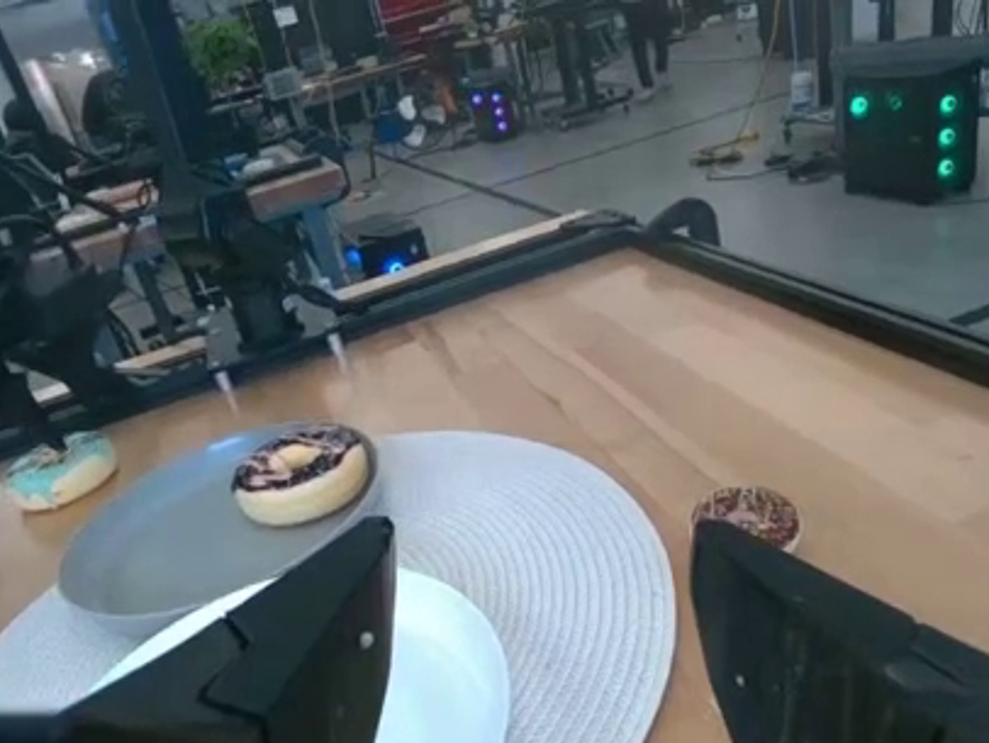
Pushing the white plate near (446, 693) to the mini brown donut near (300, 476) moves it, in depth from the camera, farther
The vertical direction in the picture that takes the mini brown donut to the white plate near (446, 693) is down.
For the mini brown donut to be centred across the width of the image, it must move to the right.
